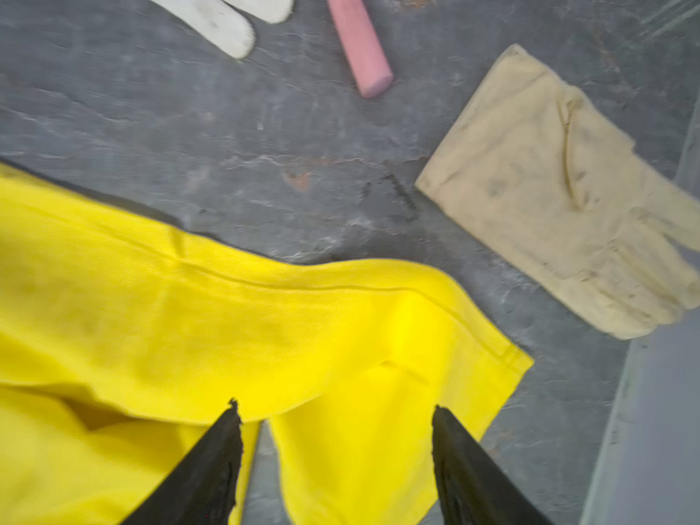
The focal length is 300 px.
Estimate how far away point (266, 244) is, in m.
0.23
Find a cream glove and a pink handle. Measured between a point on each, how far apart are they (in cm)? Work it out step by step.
Cream glove: pixel (536, 174), depth ≈ 24.0 cm
Pink handle: pixel (362, 47), depth ≈ 20.5 cm
Gap in the image plane ≈ 16.1 cm
Depth gap = 24.0 - 20.5 = 3.5 cm
Straight-line distance = √(gap in the image plane² + depth gap²) = √(16.1² + 3.5²) = 16.5 cm
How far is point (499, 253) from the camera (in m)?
0.24
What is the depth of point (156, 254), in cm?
21.6
